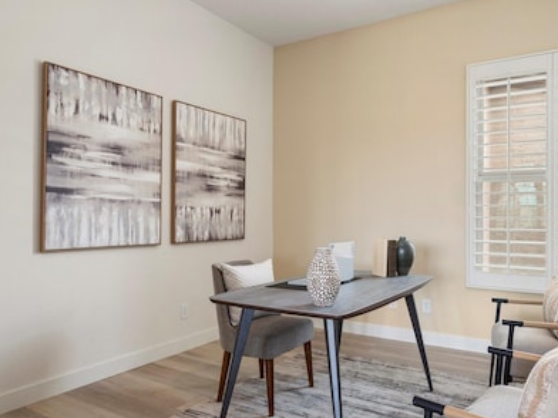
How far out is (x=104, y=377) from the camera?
10.5ft

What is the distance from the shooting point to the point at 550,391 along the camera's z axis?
3.79 feet

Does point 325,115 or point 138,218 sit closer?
point 138,218

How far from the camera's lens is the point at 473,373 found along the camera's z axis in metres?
3.06

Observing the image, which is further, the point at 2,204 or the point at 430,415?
the point at 2,204

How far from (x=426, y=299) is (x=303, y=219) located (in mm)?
1511

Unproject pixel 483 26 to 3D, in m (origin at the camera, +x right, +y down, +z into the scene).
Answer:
(1.75, -1.56, 3.61)

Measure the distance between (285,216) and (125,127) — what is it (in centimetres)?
199

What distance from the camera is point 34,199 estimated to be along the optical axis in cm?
283

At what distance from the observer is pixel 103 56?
10.6 feet

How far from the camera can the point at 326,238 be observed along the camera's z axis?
444cm

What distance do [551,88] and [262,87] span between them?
9.11ft

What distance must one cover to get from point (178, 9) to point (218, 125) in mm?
1020

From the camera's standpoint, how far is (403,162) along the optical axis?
157 inches

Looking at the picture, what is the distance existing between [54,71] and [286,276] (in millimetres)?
2884

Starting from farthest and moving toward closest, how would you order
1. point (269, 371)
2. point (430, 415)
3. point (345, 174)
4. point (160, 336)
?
1. point (345, 174)
2. point (160, 336)
3. point (269, 371)
4. point (430, 415)

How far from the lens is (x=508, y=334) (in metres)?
2.31

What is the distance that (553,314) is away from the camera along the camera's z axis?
7.78ft

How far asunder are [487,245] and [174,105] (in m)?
2.88

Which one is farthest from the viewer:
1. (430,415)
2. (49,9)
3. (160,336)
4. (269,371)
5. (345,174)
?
(345,174)

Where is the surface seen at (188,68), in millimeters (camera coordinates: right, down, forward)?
(-778, -1226, 3910)

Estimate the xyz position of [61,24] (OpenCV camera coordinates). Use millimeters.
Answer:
(-1412, -1207, 3004)

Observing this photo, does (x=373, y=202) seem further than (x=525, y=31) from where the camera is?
Yes
